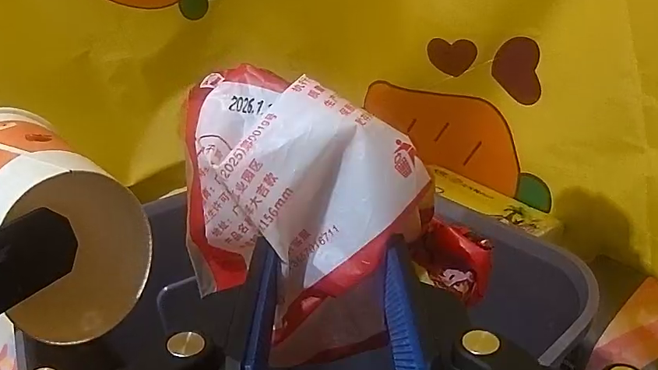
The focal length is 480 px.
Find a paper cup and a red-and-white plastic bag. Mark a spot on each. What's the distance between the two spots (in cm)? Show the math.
Paper cup: pixel (1, 163), depth: about 11.7 cm
Red-and-white plastic bag: pixel (295, 167), depth: about 11.0 cm
Gap in the image plane: about 8.8 cm
Depth gap = 11.7 - 11.0 = 0.7 cm
Total distance = sqrt(gap in the image plane^2 + depth gap^2) = sqrt(8.8^2 + 0.7^2) = 8.8 cm
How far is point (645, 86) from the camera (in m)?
0.240
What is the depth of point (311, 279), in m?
0.113
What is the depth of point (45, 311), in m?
0.115
